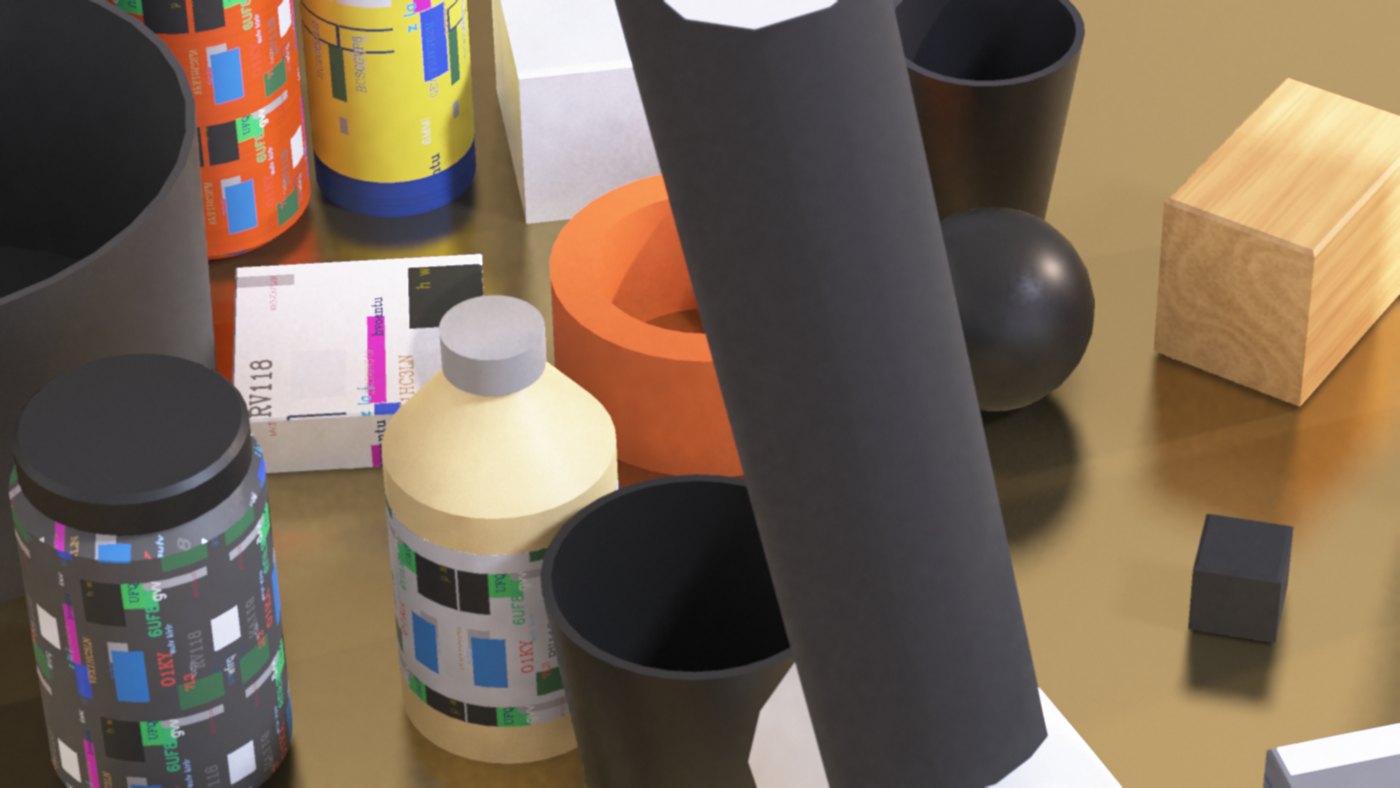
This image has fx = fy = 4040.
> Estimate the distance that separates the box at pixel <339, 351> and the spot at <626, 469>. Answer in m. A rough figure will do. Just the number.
0.1
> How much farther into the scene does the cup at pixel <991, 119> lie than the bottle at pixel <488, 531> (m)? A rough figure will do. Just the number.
0.2
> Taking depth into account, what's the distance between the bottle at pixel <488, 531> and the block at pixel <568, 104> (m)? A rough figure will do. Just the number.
0.3
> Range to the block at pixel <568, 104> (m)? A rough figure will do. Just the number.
1.4
